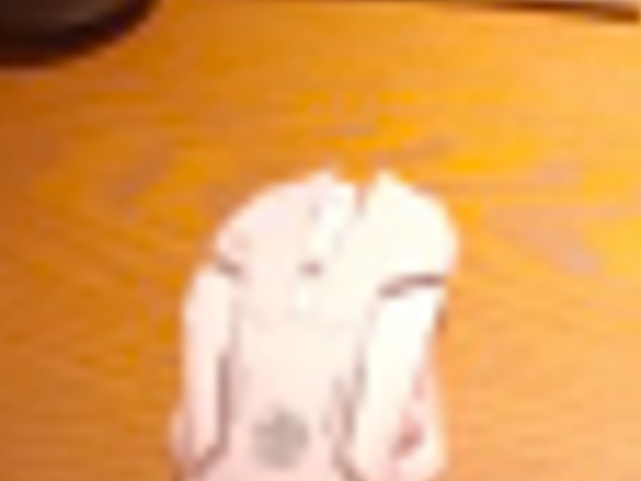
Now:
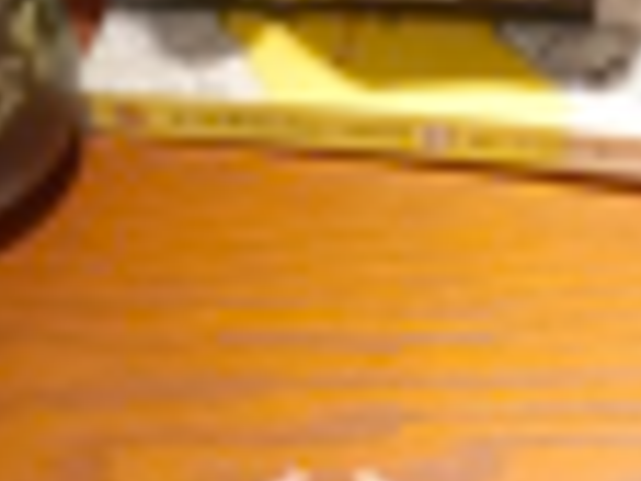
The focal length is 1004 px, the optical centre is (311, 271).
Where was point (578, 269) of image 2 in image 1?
[510, 53]
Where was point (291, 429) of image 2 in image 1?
[303, 134]
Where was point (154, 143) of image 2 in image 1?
out of view
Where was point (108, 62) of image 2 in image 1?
out of view
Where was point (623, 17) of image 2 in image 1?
out of view
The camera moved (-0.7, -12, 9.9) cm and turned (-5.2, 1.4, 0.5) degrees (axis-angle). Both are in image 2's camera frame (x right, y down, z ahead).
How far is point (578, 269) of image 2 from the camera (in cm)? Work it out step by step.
Same point in image 1: (510, 53)
Lens distortion: too large to triangulate
Depth ≈ 27.5 cm
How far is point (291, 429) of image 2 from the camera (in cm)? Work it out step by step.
Same point in image 1: (303, 134)
Lens distortion: small
Without the rotation = (303, 134) rotated by (5.2, -1.4, -0.5) degrees = (276, 40)
Shift in y = 40 - 429 = -389 px
Pixels from centre = 40 - 271 = -231 px
Depth = (focal length * move down - pixels from centre * move ahead) / shift = (1004 * (-12) - (-231) * 9.9) / (-389) = (-12048 - (-2286.9)) / (-389) = -9761.1 / (-389) = 25.1 cm
